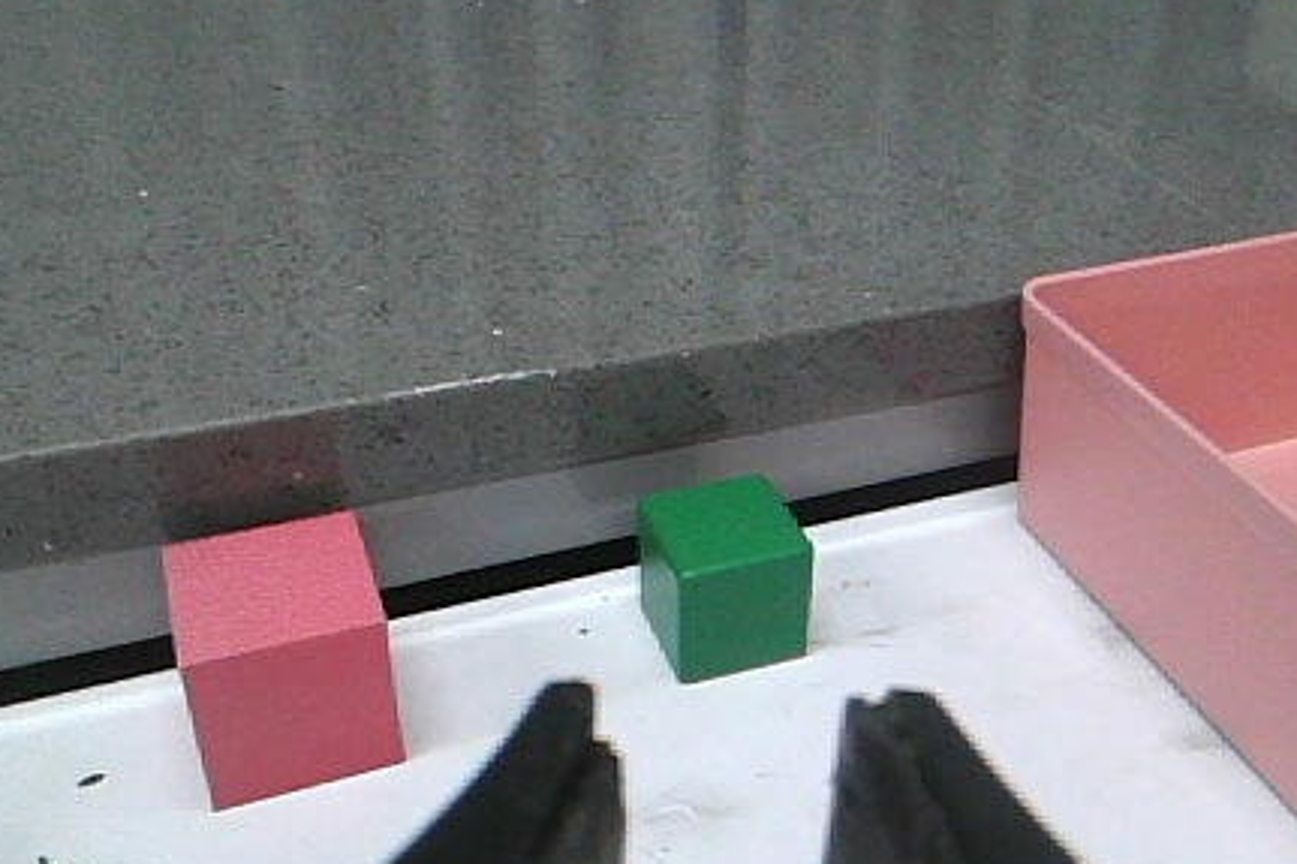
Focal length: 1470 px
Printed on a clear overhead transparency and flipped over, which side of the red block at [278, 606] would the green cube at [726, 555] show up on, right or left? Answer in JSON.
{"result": "left"}
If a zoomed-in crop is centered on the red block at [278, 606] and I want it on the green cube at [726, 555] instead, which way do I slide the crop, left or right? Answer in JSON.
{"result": "right"}
